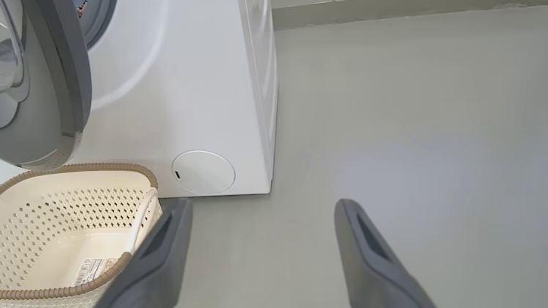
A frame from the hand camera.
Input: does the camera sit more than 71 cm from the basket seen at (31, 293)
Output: no
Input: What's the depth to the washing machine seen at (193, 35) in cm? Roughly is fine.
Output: 42
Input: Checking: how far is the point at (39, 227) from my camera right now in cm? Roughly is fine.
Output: 58
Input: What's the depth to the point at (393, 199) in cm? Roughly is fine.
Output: 60
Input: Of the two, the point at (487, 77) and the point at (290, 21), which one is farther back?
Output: point at (290, 21)
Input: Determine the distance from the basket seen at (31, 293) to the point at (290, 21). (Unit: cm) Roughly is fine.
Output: 100
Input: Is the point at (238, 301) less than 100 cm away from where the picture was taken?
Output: yes
